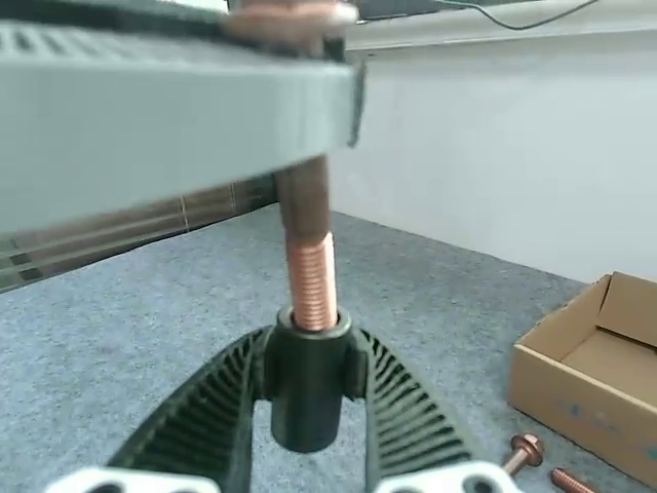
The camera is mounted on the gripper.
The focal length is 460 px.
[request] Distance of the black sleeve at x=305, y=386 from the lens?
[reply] approximately 4.5 inches
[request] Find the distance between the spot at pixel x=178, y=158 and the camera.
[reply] approximately 2.5 inches
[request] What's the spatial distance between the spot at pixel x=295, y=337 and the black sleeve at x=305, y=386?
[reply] approximately 0.5 inches
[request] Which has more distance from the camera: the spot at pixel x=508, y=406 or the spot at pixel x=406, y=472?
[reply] the spot at pixel x=508, y=406
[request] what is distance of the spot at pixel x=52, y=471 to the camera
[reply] approximately 12.0 inches
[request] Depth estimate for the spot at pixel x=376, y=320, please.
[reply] approximately 17.6 inches
